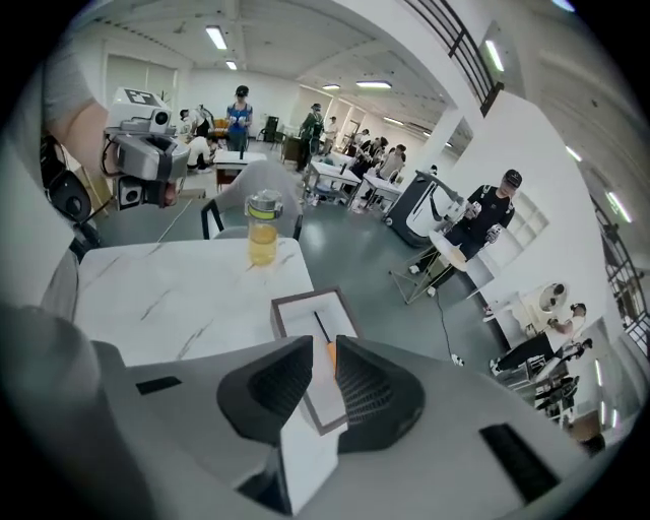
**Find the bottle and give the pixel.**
[262, 233]

